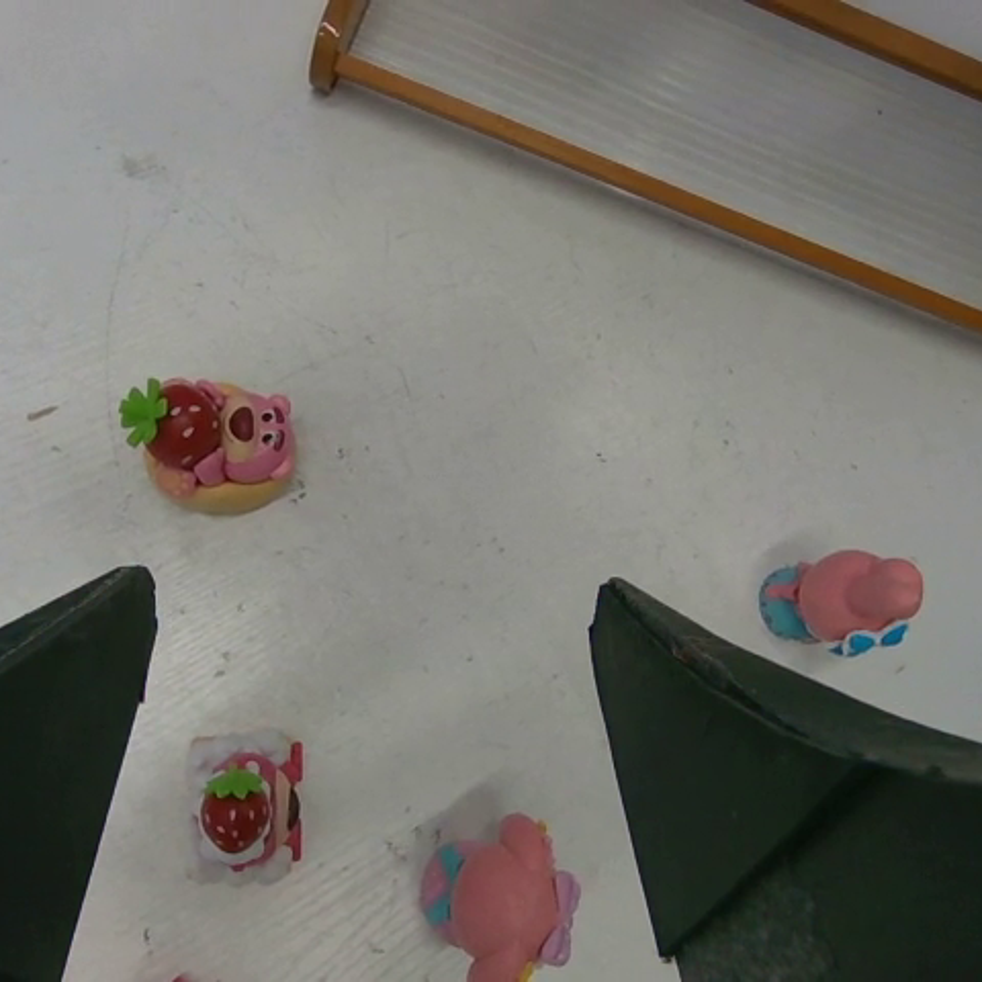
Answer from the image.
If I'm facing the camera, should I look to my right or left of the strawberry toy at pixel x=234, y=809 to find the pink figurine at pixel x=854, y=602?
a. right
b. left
b. left
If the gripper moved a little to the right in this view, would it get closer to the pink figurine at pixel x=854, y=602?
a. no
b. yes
b. yes
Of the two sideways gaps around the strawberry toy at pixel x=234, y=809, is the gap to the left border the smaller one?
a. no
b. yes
b. yes
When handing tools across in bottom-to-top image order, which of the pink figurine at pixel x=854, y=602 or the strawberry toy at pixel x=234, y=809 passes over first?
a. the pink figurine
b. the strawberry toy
b. the strawberry toy
